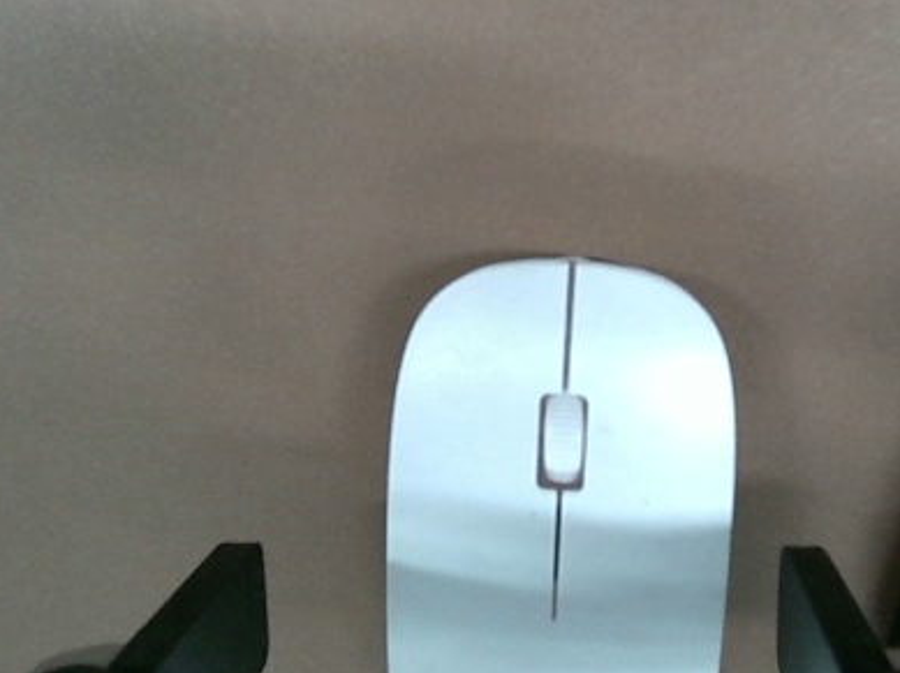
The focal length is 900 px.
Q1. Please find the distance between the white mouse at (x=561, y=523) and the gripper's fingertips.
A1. Approximately 3.8 centimetres.

